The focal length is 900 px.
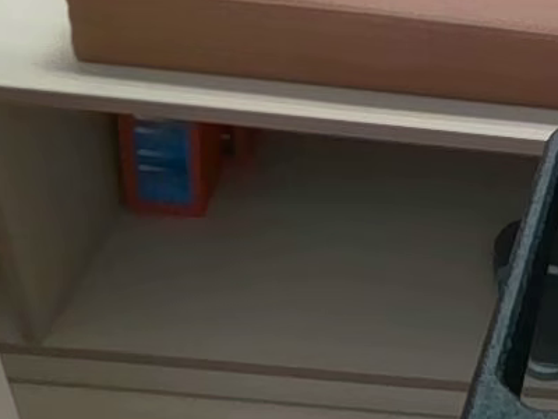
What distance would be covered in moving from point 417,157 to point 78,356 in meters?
0.536

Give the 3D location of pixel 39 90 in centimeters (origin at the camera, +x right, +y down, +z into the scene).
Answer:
(-21.5, -11.3, 93.1)

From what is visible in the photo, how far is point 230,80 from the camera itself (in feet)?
3.028

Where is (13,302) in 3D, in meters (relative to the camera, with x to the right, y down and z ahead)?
(-0.299, 0.109, 1.179)

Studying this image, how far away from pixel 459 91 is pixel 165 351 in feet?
1.669

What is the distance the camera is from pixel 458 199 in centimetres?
128.3

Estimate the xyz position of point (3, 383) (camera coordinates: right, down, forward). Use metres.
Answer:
(-0.214, 0.142, 0.818)

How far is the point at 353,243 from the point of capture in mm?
1249

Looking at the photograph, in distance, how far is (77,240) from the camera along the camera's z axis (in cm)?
125.6

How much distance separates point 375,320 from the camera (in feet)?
3.784

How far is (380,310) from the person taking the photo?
1163 mm

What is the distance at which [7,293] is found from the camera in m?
1.190

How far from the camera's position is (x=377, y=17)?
2.788 ft

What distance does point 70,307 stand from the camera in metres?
1.228
